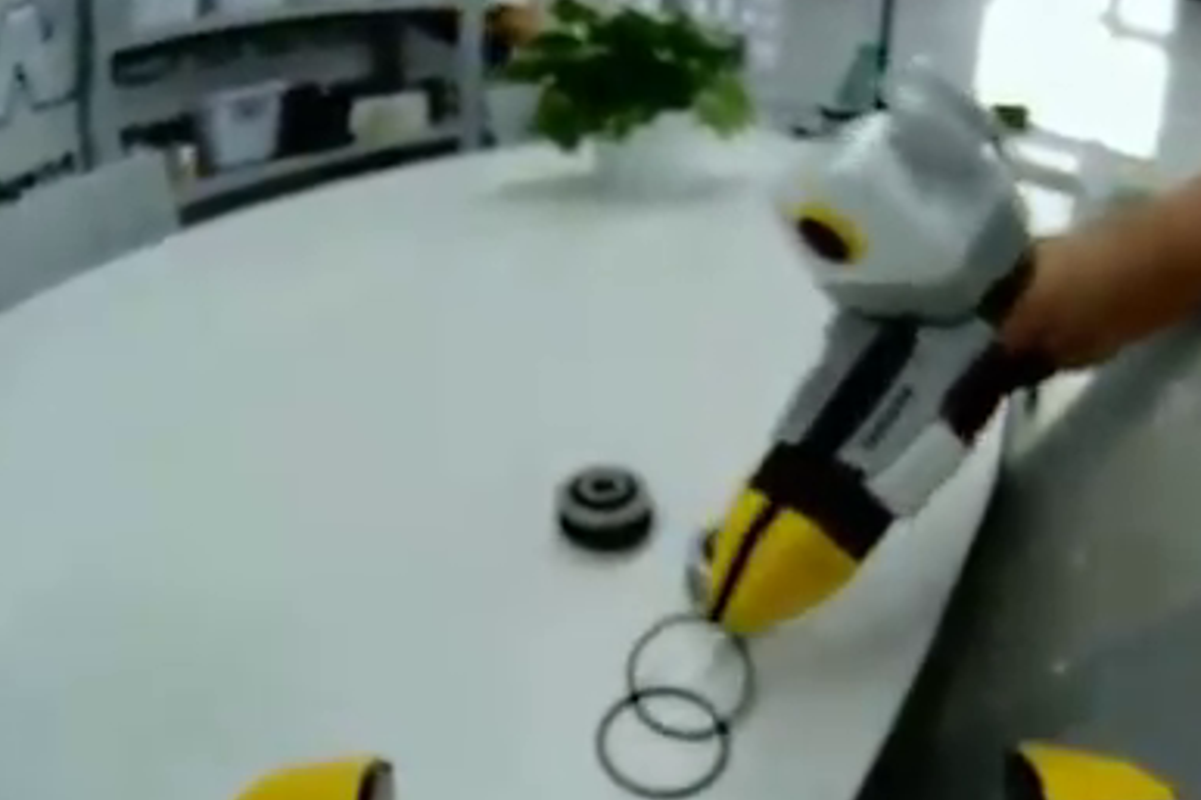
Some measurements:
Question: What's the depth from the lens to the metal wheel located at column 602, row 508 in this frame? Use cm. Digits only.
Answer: 28.1

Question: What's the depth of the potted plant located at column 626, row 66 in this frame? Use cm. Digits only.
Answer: 77.4

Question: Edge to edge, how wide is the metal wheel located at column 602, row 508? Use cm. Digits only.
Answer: 4.0

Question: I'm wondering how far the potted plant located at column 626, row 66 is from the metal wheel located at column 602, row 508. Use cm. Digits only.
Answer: 73.4

